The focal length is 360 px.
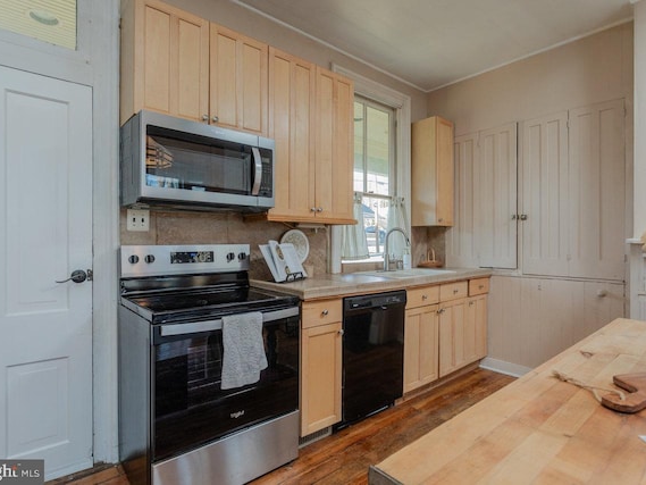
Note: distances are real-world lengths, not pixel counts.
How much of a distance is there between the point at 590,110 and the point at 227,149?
2.85 m

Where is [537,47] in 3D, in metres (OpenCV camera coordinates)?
(1.84, -1.67, 3.08)

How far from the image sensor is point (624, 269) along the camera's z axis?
2685mm

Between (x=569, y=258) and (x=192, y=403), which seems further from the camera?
(x=569, y=258)

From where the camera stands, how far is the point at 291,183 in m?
2.38

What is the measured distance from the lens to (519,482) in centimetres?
59

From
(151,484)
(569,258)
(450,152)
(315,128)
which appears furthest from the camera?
(450,152)

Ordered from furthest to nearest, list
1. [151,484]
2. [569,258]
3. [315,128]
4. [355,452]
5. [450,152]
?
[450,152], [569,258], [315,128], [355,452], [151,484]

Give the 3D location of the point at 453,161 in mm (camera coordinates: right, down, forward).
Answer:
(1376, -850, 3799)

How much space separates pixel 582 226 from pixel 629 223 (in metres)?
0.30

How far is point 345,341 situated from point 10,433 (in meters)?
1.74

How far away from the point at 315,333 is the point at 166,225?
1.10 meters

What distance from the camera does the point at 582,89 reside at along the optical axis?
9.57 ft

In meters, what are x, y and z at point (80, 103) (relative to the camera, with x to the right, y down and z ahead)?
(-1.28, -0.73, 1.94)

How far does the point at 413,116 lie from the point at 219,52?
241cm

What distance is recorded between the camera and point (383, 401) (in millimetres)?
2527

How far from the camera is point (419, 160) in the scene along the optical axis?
12.2 ft

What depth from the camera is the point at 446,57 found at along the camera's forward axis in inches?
128

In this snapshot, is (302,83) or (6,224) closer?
(6,224)

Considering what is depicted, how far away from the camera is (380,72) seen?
11.4 feet

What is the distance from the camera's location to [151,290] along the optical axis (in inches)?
80.7

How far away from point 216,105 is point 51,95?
0.80 m

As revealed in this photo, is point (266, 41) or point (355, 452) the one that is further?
point (266, 41)
